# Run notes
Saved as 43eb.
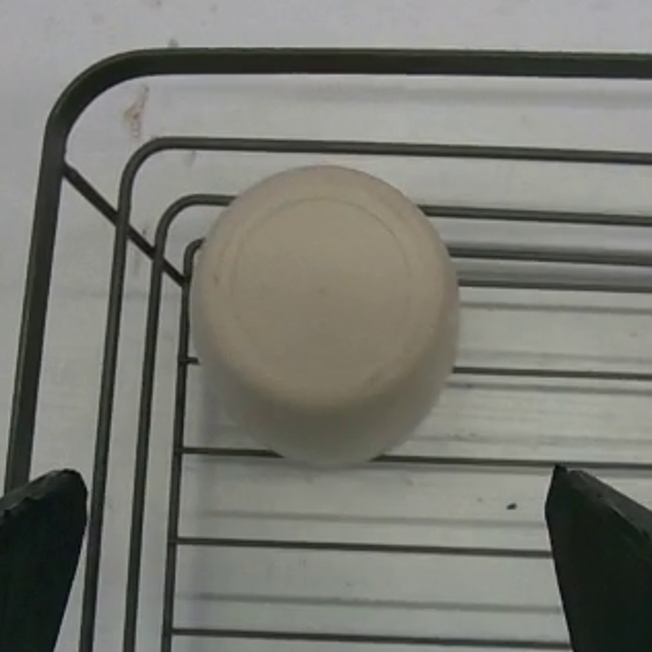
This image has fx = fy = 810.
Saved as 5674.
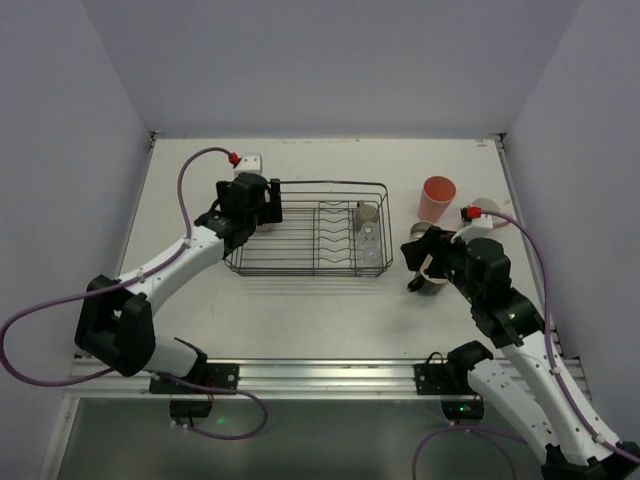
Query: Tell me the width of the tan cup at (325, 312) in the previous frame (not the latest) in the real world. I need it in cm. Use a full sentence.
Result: A gripper closing on the tan cup at (325, 312) in the previous frame (not the latest) needs an opening of about 5.7 centimeters.
